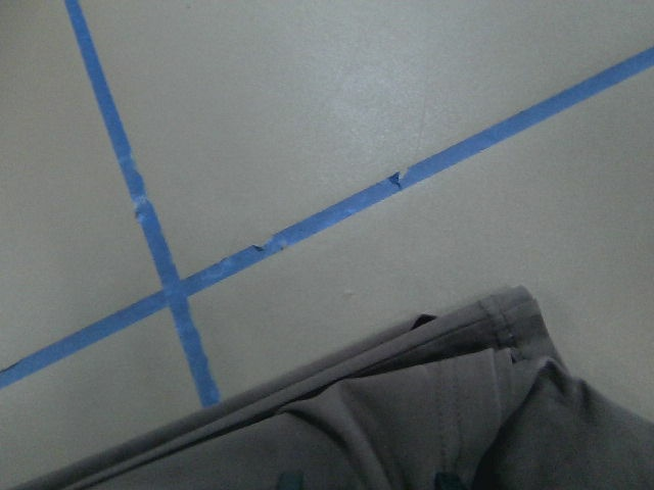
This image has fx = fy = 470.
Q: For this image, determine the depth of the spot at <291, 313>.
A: 0.231 m or so.
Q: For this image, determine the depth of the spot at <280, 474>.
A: 0.220 m or so.
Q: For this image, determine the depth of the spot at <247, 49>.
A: 0.297 m or so.
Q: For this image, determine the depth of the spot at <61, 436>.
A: 0.227 m or so.
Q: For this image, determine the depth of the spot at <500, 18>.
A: 0.276 m or so.
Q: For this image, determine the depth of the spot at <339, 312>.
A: 0.228 m or so.
